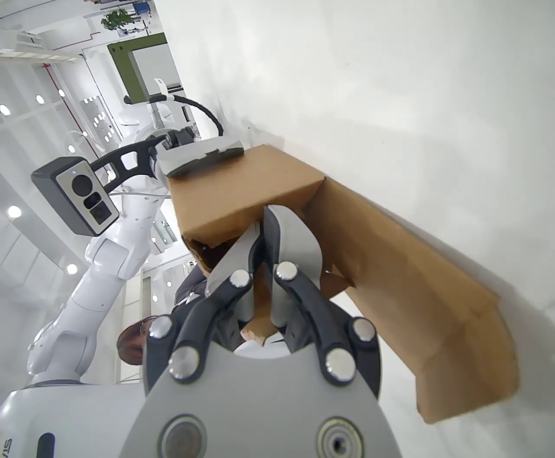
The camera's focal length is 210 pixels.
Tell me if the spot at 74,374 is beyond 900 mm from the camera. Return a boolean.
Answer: False
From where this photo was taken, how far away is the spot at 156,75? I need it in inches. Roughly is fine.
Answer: 31 in
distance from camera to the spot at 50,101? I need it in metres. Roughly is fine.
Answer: 4.99 m
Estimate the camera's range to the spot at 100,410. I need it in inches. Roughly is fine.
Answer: 12 in
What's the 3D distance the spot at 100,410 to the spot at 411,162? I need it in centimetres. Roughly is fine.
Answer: 55 cm
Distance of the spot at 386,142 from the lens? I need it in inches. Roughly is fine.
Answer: 3 in
